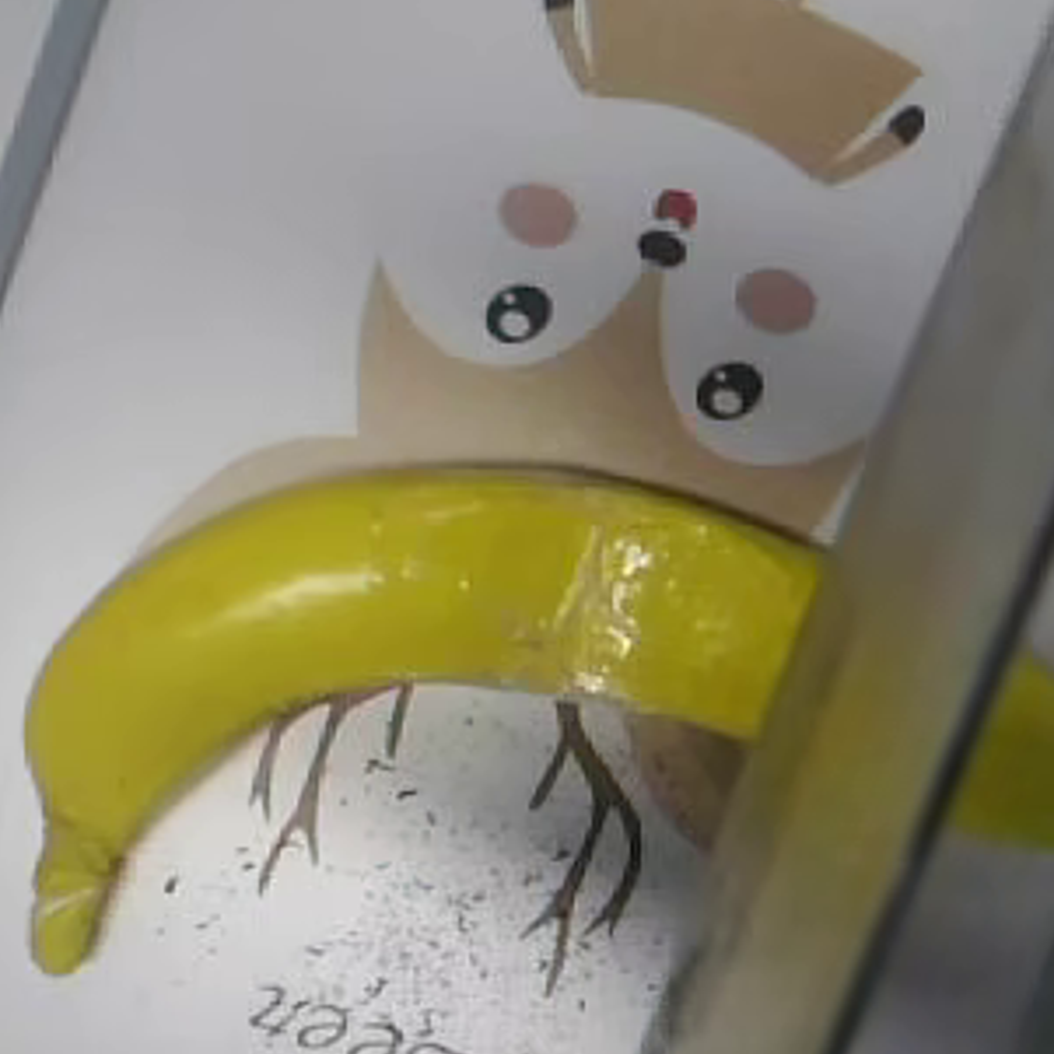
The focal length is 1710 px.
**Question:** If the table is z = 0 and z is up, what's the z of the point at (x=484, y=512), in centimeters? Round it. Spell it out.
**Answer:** three centimetres

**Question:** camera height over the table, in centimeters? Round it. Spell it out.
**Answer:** thirty centimetres

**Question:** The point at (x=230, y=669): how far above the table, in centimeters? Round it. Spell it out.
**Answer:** three centimetres

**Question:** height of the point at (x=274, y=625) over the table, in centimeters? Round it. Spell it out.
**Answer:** three centimetres

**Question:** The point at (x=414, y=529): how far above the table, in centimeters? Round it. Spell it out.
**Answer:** four centimetres

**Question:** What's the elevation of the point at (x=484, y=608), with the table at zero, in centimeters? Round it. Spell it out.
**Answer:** three centimetres

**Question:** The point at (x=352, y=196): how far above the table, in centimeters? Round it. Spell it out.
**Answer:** zero centimetres

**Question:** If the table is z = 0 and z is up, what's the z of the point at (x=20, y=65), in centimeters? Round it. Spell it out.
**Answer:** zero centimetres

